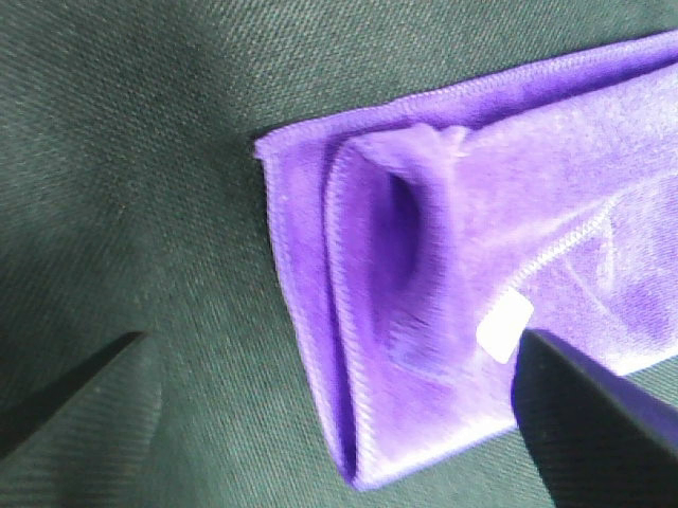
Is the gap between the fingertips and the tag seen at (x=502, y=343) smaller than 200 mm? (Y/N)
Y.
